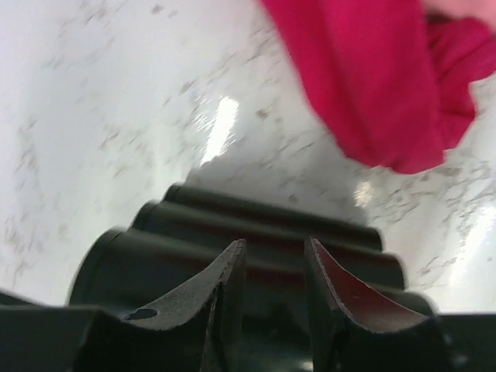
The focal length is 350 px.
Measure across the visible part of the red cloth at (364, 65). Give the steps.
True span ≈ 17.7 cm
Edge pixels: (276, 26), (475, 115)
Span in the image = √((475 - 276)² + (115 - 26)²) = 218 px
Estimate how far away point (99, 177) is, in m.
0.339
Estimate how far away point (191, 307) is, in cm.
7.8
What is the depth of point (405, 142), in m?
0.265
